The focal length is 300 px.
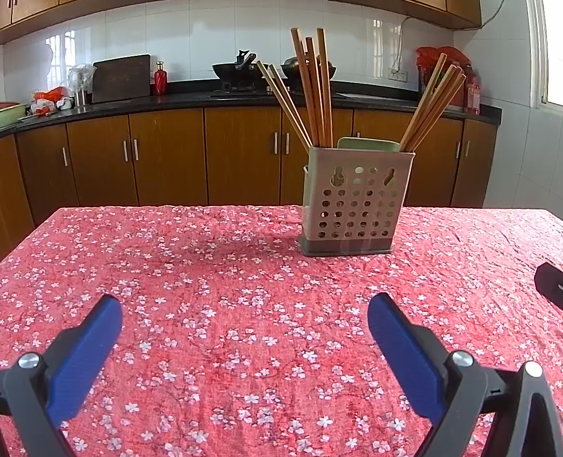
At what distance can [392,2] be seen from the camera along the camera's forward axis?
1.48 metres

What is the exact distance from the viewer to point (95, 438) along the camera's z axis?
0.14m

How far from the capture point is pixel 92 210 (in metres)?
0.48

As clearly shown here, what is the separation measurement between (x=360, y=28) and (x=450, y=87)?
1.96 m

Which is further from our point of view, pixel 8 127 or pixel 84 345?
pixel 8 127

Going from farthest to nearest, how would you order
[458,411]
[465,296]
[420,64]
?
[420,64] > [465,296] > [458,411]

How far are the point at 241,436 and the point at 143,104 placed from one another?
1.50m

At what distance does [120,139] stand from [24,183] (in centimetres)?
74.7

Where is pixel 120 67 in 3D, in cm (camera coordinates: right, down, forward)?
(-102.8, -105.6, 154.0)

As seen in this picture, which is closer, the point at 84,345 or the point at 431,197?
the point at 84,345

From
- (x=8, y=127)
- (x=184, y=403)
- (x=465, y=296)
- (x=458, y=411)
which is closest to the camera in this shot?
(x=458, y=411)

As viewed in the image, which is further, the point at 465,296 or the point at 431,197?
the point at 431,197

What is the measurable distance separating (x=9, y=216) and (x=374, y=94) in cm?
252.1

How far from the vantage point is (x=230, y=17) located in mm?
1582

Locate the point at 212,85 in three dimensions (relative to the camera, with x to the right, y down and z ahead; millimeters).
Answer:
(-436, -942, 1766)

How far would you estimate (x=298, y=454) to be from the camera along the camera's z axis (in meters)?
0.16

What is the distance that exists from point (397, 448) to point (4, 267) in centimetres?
51.3

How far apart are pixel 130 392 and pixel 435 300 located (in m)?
0.33

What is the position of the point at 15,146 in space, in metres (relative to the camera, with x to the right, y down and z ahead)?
(-1.519, -0.464, 1.160)

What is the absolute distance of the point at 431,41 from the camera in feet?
6.00

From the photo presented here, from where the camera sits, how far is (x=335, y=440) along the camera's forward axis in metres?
0.17

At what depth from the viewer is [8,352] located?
0.18 meters

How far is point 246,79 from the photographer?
1.47 meters
